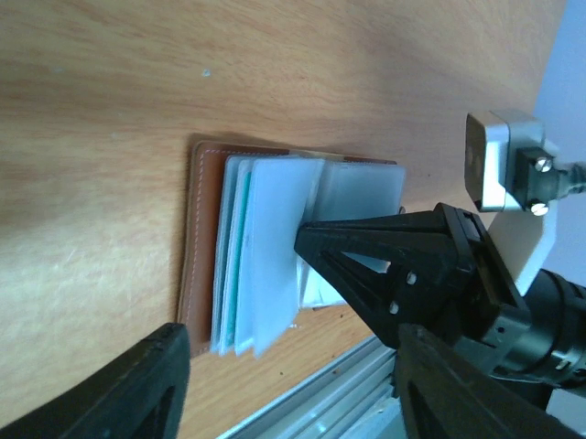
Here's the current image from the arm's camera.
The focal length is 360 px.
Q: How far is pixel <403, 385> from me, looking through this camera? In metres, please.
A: Somewhere near 0.095 m.
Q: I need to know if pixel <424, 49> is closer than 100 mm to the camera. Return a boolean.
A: false
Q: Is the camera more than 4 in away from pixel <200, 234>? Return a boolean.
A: true
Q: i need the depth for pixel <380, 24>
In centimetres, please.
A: I'd estimate 21.5 cm.
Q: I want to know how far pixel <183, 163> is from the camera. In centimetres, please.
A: The camera is 14.4 cm from pixel <183, 163>.
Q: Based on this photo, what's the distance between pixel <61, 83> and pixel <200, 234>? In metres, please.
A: Best guess: 0.075 m.
